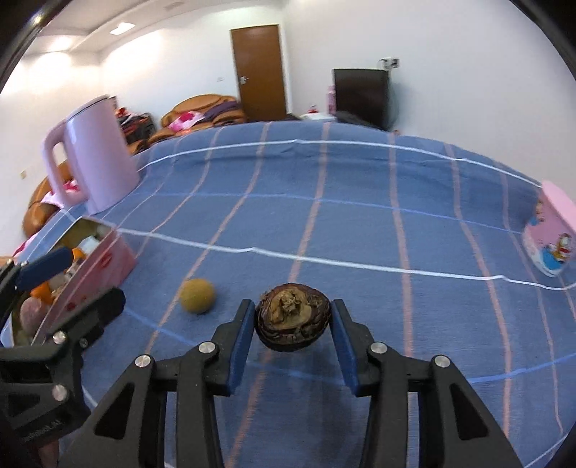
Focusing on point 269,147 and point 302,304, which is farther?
point 269,147

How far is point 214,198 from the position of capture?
27.0 cm

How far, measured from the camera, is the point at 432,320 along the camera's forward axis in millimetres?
128

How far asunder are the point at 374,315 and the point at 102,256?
0.241 m

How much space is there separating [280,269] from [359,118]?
173.1 centimetres

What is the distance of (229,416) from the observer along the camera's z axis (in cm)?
9.8

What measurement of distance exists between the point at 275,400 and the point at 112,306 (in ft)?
0.342

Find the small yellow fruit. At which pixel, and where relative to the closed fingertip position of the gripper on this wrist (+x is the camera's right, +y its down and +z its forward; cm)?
[197, 296], offset (-6.7, -0.2, 1.5)

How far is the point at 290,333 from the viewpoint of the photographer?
10.3 cm

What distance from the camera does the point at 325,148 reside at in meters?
0.264

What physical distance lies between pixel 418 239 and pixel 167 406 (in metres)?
0.248

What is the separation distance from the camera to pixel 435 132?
94.1 cm

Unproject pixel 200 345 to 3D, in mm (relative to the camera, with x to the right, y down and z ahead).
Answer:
(-35, 38, 74)

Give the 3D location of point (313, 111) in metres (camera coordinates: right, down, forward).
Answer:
(0.250, -1.455, 2.027)

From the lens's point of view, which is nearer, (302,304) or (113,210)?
(302,304)

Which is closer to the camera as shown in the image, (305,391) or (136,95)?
(305,391)

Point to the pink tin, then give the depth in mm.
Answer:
(104, 263), 157 mm

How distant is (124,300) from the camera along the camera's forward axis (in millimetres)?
94

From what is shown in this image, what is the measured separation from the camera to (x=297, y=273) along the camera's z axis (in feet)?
0.570

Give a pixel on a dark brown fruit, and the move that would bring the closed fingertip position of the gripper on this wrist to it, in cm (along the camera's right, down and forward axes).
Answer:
(292, 321), offset (0.0, 0.0, -2.5)

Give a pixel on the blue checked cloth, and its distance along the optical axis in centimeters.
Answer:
(360, 223), 21.1 centimeters
